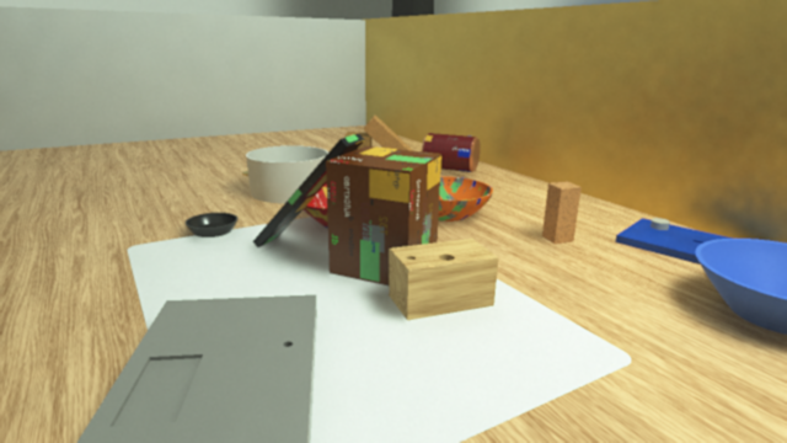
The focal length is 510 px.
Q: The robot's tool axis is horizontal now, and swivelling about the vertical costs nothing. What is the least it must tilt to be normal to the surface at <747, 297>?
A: 36 degrees
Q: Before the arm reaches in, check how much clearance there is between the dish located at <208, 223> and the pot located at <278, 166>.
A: 11 cm
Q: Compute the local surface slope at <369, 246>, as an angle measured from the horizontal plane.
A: 90 degrees
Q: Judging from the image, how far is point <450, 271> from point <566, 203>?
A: 26 cm
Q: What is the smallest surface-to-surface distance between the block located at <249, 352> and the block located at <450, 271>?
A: 8 cm
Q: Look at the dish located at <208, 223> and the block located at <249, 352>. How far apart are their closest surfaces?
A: 21 cm
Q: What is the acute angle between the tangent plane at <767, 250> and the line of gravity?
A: 34 degrees
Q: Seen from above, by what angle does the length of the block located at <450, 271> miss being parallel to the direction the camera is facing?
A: 70 degrees
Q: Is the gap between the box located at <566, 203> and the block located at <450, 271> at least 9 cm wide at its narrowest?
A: yes
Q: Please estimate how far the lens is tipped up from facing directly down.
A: 71 degrees
